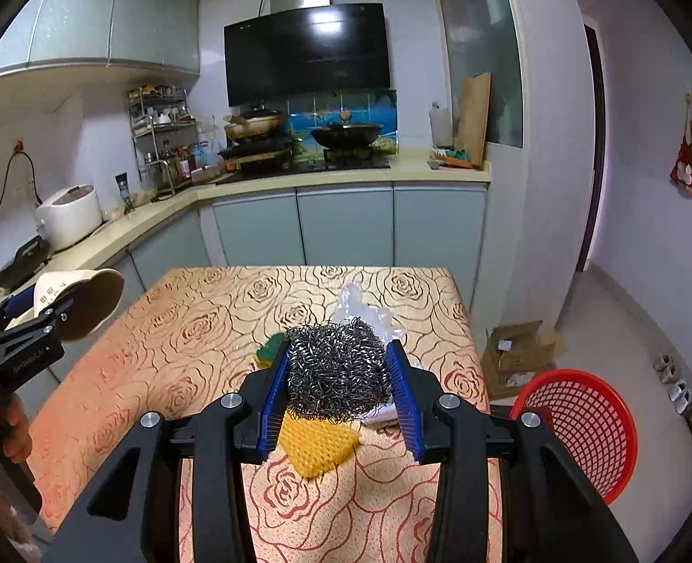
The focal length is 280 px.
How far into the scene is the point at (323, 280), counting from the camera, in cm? 51.4 cm
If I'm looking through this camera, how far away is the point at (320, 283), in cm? 50.4 cm
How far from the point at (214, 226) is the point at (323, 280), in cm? 79.7 cm
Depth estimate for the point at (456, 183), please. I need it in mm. 954 mm
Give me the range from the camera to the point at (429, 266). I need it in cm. 113.4 cm
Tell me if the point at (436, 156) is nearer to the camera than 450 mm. no
